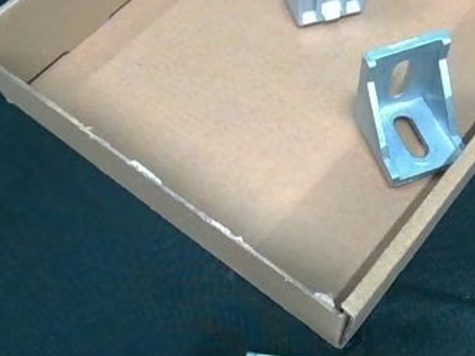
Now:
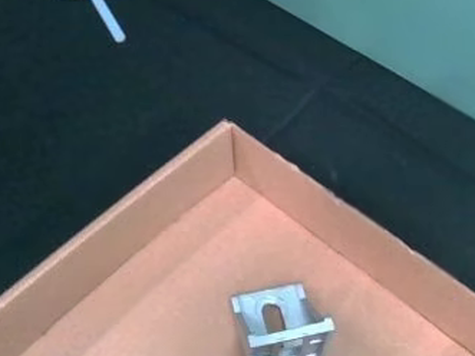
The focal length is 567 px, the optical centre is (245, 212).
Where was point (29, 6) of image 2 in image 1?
out of view
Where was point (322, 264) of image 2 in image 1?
out of view
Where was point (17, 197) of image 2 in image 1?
out of view
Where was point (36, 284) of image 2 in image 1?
out of view
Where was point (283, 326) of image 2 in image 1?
out of view
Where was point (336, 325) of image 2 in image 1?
out of view
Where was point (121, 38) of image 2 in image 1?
out of view
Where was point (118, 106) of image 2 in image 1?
out of view
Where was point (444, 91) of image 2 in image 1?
out of view
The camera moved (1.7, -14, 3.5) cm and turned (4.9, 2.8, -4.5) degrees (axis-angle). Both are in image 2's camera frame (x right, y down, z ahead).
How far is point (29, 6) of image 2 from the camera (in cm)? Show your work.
In image 1: out of view, so can't triangulate
Depth by eye: about 40.0 cm
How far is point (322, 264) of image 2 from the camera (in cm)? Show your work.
In image 1: out of view, so can't triangulate
Depth by eye: about 29.1 cm
